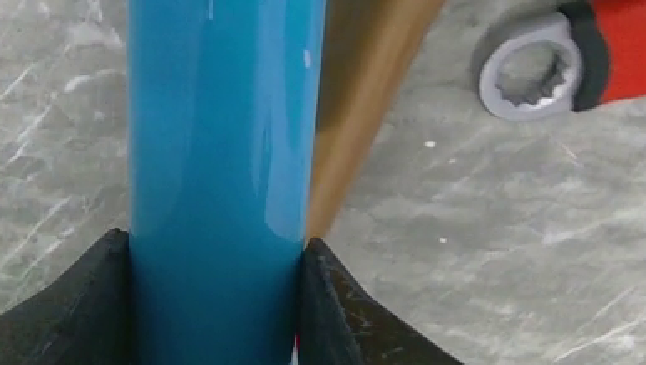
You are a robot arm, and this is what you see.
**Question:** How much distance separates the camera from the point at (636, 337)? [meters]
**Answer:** approx. 0.318 meters

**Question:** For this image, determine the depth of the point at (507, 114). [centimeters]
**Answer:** approx. 21.7 centimeters

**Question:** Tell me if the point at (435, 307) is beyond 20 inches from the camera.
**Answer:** no

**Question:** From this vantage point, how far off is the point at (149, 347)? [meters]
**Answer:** approx. 0.131 meters

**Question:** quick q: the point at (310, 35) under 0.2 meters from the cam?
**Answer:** yes

